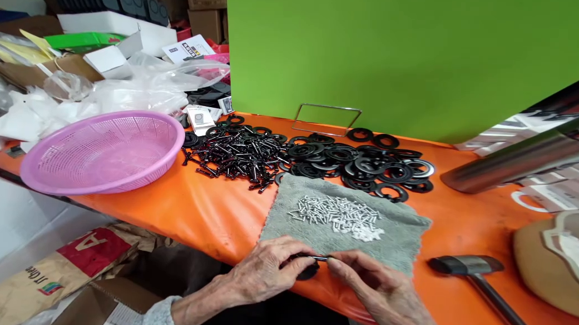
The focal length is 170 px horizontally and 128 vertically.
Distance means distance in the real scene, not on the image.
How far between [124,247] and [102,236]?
94 millimetres

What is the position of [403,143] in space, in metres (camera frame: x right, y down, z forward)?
(0.269, -0.058, 0.591)

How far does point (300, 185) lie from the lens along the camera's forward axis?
38.6 centimetres

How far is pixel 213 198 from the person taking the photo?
0.33 meters

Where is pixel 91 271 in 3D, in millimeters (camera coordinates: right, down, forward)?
(-578, 444, 320)

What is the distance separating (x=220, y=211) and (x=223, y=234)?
0.189ft

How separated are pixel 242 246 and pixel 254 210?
0.286 ft

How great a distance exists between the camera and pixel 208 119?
0.48m

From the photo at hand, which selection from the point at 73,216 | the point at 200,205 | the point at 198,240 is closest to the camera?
the point at 198,240

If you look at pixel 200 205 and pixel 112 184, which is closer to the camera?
pixel 112 184

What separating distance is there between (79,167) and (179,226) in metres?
0.35

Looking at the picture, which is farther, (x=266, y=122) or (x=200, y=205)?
(x=266, y=122)

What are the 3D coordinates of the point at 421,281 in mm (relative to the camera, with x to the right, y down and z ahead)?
(182, 233, 321)

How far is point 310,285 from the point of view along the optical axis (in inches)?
10.41

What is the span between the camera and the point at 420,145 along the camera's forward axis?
0.60 m

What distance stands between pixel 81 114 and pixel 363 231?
73.8cm

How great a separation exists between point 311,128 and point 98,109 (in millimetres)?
627

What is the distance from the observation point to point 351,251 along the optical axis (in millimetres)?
256

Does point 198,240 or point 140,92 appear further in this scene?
point 140,92

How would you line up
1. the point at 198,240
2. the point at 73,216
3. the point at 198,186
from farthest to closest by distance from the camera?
1. the point at 73,216
2. the point at 198,186
3. the point at 198,240

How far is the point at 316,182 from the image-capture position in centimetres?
39.1

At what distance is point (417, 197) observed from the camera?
0.47 metres

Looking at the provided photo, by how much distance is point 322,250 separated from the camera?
0.31m
